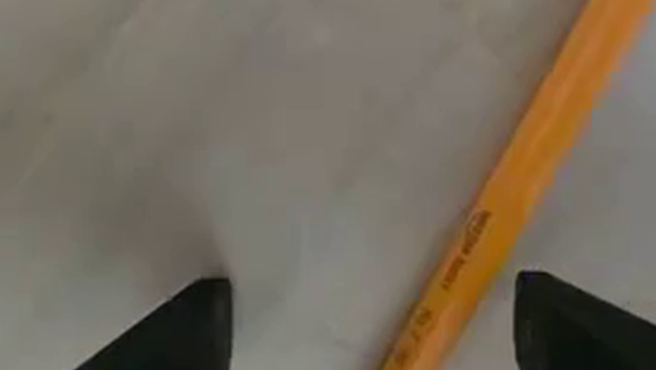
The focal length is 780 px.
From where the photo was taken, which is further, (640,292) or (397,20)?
(640,292)

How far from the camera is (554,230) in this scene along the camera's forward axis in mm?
102

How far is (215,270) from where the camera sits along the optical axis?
0.095 meters

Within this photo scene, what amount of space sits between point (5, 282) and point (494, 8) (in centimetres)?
6.5

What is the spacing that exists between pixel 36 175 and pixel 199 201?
0.73 inches

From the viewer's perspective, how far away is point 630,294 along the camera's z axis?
0.109 m

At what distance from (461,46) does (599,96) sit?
0.019 m

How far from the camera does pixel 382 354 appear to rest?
0.106m

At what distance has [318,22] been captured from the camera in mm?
84

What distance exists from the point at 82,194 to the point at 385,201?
0.118ft

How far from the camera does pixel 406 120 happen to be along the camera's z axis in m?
0.091

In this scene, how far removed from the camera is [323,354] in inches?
4.12

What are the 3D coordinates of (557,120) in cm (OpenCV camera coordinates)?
(2.7, -0.8, 9.3)

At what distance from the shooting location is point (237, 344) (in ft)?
0.332

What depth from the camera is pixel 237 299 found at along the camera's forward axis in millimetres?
98

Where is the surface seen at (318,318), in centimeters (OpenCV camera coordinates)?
(-0.1, 1.7, 10.2)

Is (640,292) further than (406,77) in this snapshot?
Yes

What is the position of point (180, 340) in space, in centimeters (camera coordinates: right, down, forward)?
(-1.6, 1.7, 8.4)
